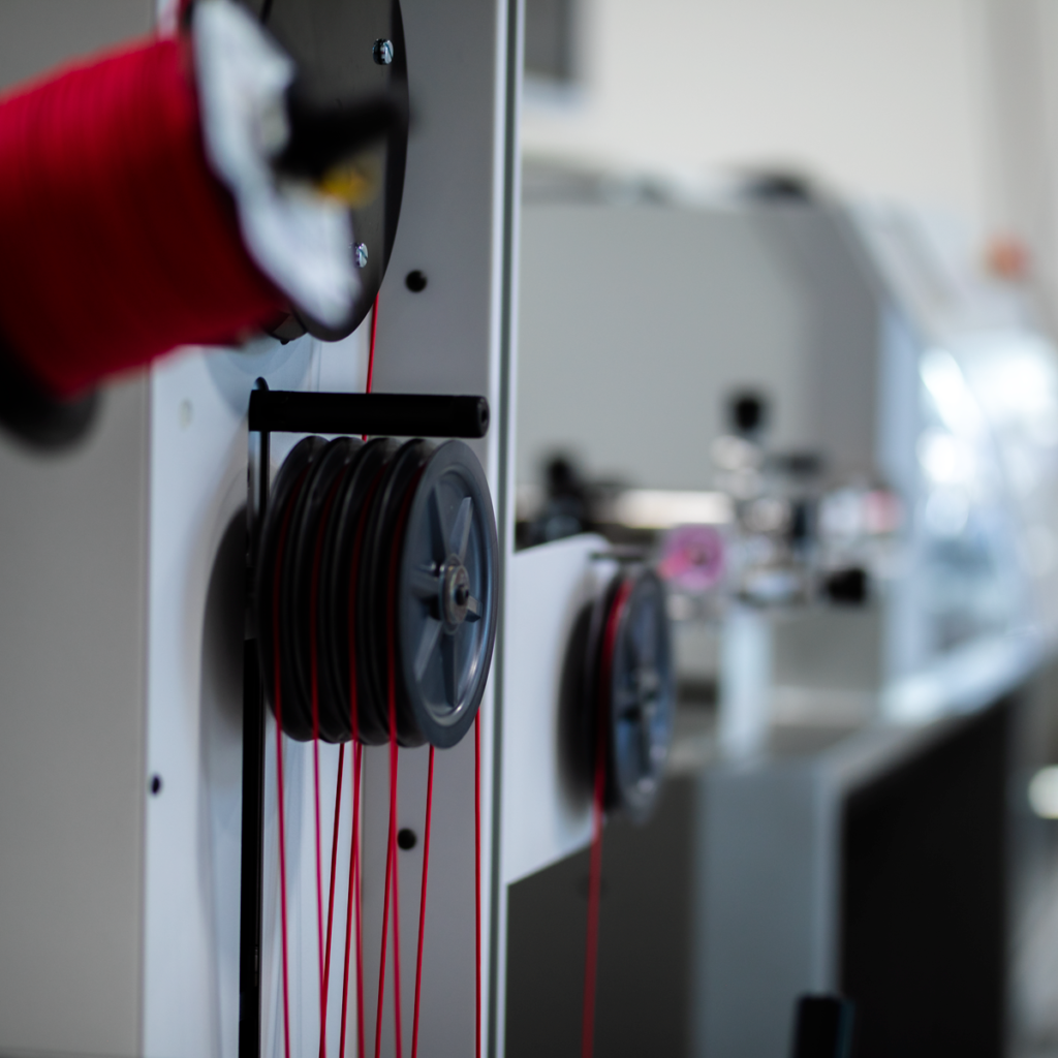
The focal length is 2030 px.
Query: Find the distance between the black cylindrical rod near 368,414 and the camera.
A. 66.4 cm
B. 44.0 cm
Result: A
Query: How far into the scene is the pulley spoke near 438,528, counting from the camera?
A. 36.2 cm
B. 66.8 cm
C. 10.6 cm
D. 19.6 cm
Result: B
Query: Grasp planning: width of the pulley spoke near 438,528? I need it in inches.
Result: 0.2 in
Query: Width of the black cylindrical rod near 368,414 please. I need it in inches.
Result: 0.5 in
